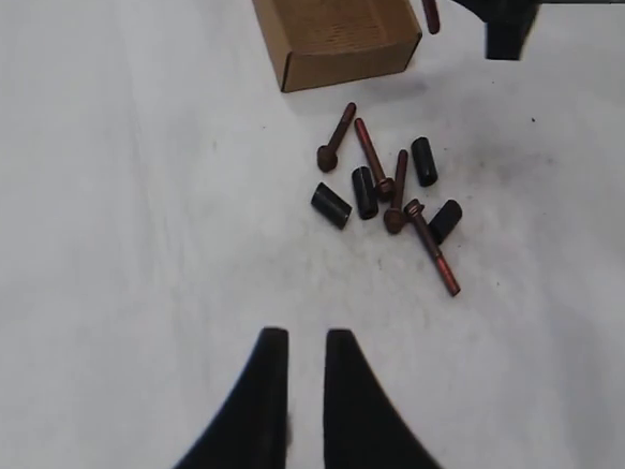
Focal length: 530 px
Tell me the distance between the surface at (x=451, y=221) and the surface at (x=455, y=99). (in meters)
Approximately 0.15 meters.
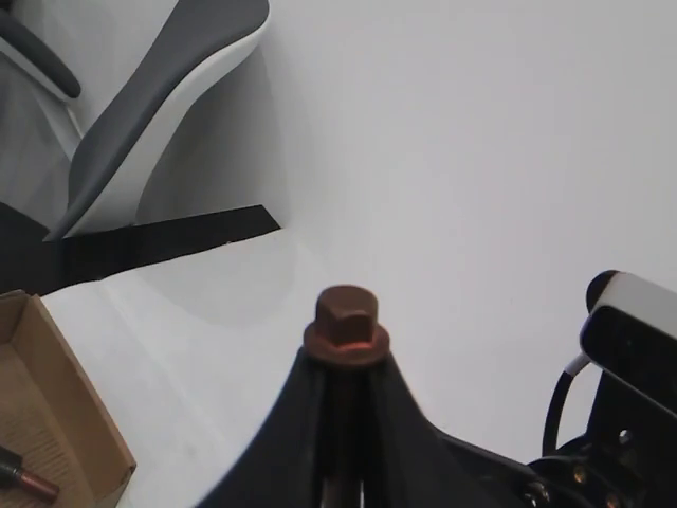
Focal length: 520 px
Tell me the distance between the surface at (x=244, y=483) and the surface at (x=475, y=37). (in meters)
Approximately 0.49 meters.
